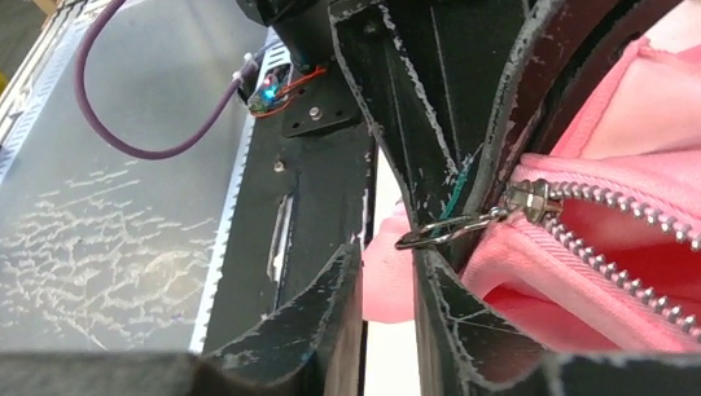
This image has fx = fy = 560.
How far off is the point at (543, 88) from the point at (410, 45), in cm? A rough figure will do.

approx. 4 centimetres

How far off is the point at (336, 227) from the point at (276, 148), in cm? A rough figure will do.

approx. 11 centimetres

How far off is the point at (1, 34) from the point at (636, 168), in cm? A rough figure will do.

approx. 430 centimetres

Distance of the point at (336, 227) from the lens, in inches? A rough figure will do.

approx. 15 inches

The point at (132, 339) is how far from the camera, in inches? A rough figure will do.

approx. 16 inches

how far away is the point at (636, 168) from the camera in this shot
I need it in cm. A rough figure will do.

approx. 12 centimetres

